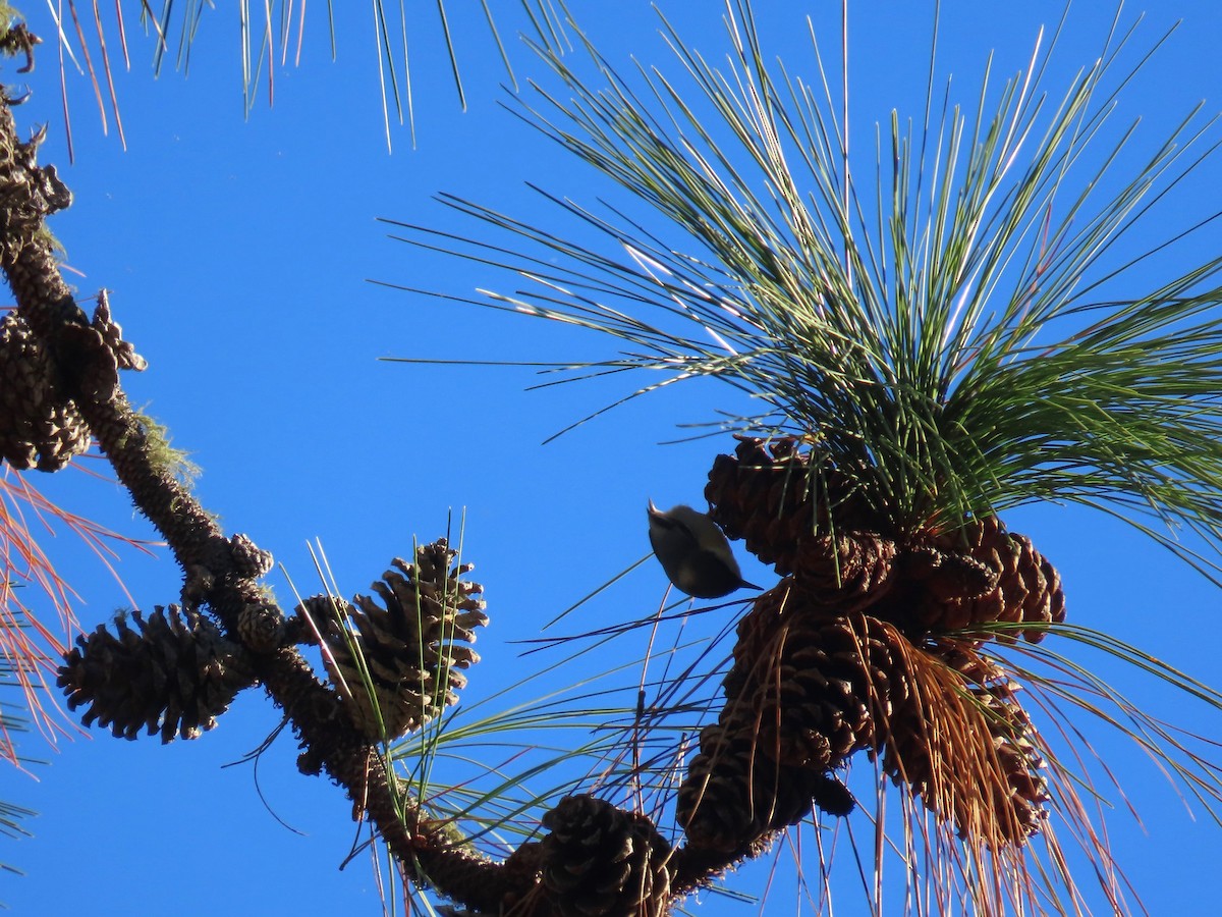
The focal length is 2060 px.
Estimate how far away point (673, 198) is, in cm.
121.5
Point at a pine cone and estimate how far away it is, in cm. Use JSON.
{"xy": [967, 748], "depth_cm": 117.0}
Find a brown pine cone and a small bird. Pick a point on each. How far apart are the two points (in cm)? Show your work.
Brown pine cone: at (154, 673), depth ≈ 118.9 cm
Small bird: at (695, 552), depth ≈ 125.4 cm
Offset across the image ≈ 32.2 cm
Depth offset = 125.4 - 118.9 = 6.5 cm
Total distance = √(offset across the image² + depth offset²) = √(32.2² + 6.5²) = 32.8 cm
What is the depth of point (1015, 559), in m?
1.22
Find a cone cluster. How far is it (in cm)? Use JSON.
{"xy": [866, 662], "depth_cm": 115.4}
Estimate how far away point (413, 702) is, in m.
1.23
